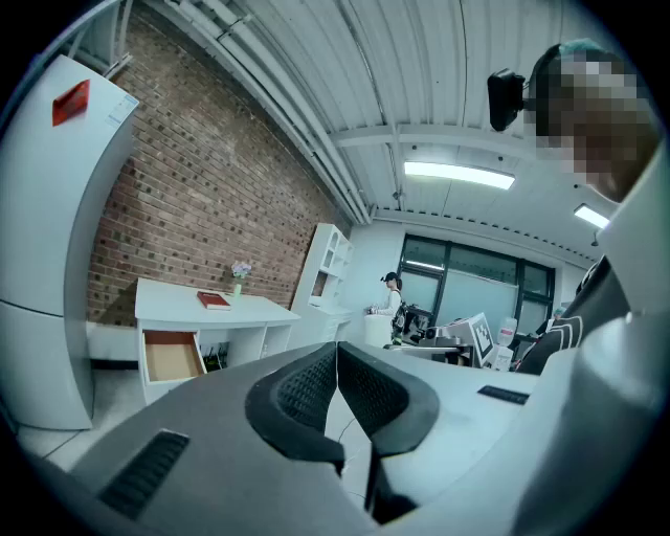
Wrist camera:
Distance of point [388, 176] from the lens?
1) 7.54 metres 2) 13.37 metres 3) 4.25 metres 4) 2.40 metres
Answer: 4
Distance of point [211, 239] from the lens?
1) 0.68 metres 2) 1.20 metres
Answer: 2
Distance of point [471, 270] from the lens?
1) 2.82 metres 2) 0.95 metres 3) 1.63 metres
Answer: 1
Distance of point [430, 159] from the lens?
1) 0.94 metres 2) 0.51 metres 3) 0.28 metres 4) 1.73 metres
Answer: 4
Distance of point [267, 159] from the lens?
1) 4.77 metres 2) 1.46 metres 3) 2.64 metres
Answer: 2
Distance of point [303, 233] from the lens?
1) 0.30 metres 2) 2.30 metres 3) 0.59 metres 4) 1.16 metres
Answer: 2
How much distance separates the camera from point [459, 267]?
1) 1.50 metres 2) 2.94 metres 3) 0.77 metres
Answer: 2
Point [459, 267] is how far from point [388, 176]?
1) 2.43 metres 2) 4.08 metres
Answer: 1
